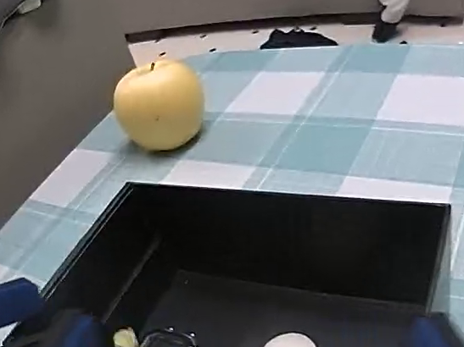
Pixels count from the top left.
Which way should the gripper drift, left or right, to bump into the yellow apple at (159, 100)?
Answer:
left
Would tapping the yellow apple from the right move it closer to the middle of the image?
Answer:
no
